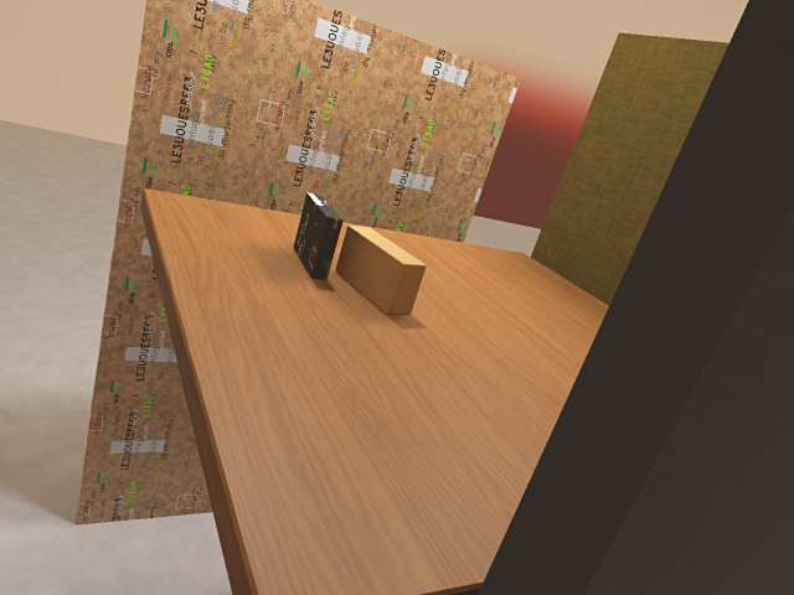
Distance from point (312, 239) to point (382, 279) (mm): 107
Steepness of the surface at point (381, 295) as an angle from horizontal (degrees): 90
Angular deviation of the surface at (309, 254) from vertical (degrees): 1
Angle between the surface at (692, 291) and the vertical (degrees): 0
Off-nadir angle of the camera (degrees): 71
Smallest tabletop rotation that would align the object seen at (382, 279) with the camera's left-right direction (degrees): 54
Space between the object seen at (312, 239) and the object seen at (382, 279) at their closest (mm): 20
